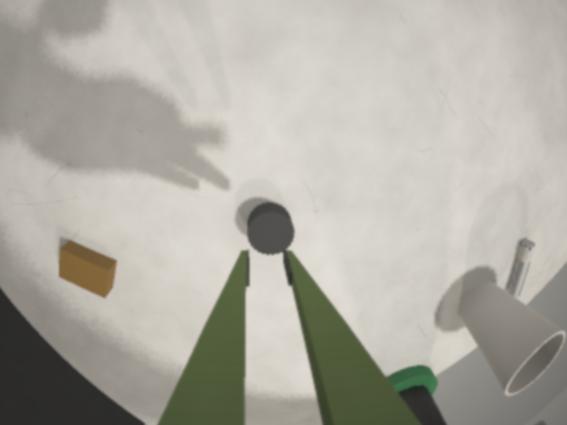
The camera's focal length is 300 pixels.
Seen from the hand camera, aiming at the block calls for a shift down.
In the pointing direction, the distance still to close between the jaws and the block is 6 cm.
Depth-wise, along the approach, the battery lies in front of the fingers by 6 cm.
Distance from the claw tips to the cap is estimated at 6 cm.
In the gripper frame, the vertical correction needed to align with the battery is 8 cm down.
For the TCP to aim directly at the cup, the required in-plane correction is 21 cm to the right and 10 cm down.
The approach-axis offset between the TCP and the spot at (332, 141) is 7 cm.
